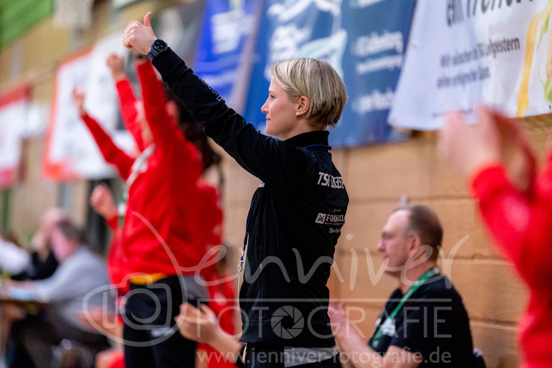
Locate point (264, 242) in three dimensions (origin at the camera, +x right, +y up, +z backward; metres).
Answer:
(-0.03, -0.17, -3.24)

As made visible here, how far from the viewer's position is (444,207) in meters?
5.92

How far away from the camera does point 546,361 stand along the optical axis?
191 cm

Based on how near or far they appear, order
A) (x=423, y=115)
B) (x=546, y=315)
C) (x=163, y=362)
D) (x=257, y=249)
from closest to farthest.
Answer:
(x=546, y=315), (x=257, y=249), (x=163, y=362), (x=423, y=115)

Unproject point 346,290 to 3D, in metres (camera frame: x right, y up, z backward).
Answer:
(0.44, -0.67, -7.03)

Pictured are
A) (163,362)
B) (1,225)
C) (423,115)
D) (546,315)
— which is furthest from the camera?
(1,225)

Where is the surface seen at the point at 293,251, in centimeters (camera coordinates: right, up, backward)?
(5, -19, -321)

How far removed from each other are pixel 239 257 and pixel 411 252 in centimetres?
356

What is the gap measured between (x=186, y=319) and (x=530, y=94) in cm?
174

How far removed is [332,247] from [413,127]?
102 inches

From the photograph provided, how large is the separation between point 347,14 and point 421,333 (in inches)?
111

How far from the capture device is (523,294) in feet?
16.6

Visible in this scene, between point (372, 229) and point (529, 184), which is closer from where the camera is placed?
point (529, 184)

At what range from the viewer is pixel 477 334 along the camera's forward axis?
550cm

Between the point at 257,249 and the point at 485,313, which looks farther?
the point at 485,313

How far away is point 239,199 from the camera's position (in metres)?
9.56

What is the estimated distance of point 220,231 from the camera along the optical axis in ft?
22.6

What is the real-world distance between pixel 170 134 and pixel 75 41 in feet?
35.2

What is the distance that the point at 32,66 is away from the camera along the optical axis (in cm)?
1792

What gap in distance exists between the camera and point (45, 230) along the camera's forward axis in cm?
1170

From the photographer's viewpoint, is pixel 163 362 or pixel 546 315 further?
pixel 163 362

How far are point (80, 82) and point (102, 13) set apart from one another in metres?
1.40

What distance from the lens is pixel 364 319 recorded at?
662cm
